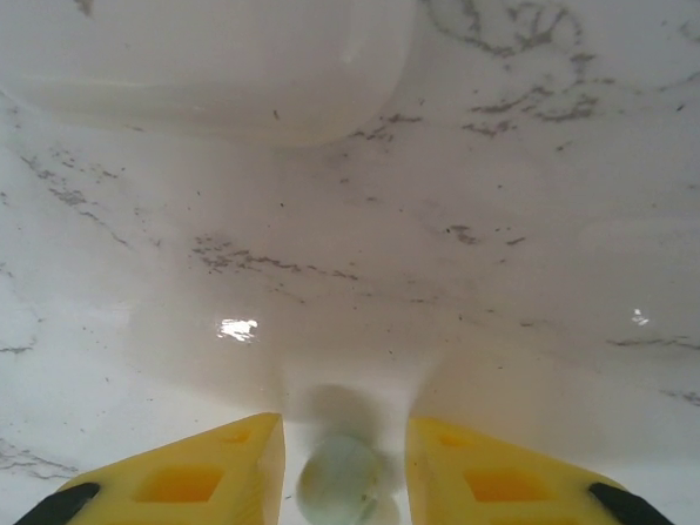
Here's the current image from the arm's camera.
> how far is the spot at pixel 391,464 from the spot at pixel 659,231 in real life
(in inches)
2.6in
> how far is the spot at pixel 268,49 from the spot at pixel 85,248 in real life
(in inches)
2.1in
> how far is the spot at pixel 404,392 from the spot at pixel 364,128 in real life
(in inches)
2.0in
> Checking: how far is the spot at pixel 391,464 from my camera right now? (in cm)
9.8cm
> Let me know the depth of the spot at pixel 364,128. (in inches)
2.8in
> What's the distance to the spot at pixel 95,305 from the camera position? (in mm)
95mm
